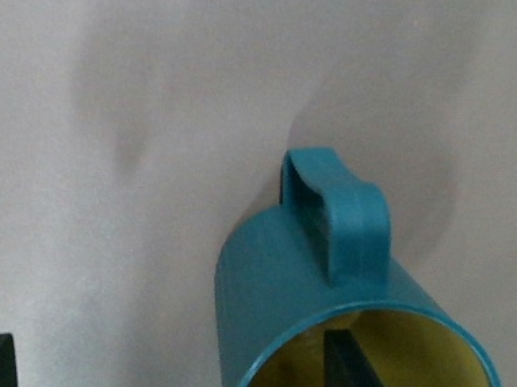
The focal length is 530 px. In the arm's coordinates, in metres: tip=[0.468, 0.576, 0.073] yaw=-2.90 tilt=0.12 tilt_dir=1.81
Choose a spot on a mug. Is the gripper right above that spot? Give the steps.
Mug: pixel (339, 288)
Where the gripper would land: (179, 245)
Gap right in the image ≈ 0.048 m
Gap up in the image ≈ 0.024 m (measured parallel to the ground, though from here the point appears below the landing spot)
Image right, in the arm's axes = (cos(yaw), sin(yaw)) = (cos(-2.90), sin(-2.90)) = (-0.971, -0.239)
Image up, in the arm's axes = (-sin(yaw), cos(yaw)) = (0.239, -0.971)
Move = gap right × image right + gap up × image up = 0.048 × (-0.971, -0.239) + 0.024 × (0.239, -0.971) = (-0.041, -0.035) m
Target = tip + move = (0.468, 0.576) + (-0.041, -0.035) = (0.427, 0.541) m
Distance to move = √((-0.041)² + (-0.035)²) = 0.054 m
Lined up (within 0.02 m)? 0.054 ≥ 0.02, so no
